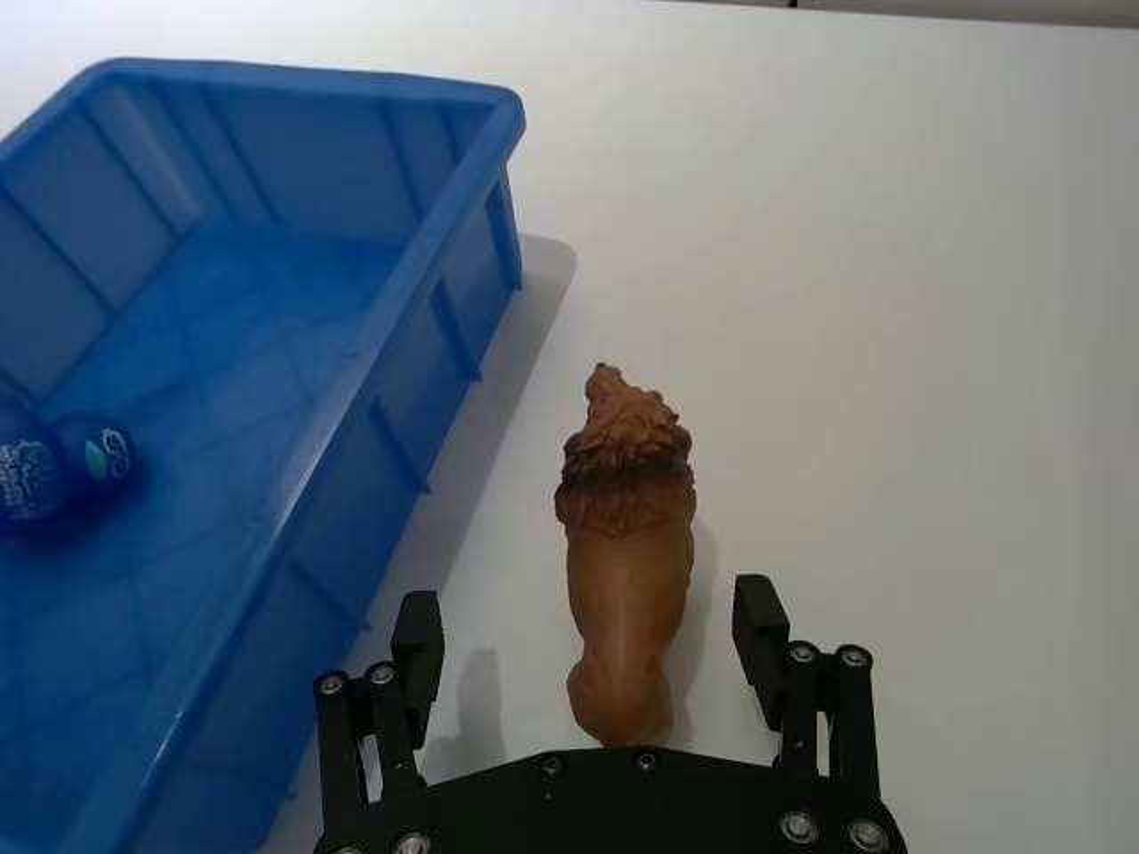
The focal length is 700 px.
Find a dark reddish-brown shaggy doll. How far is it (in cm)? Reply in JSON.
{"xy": [623, 536], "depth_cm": 16.0}
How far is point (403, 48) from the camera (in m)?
0.397
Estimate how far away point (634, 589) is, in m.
0.157
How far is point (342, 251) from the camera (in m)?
0.298
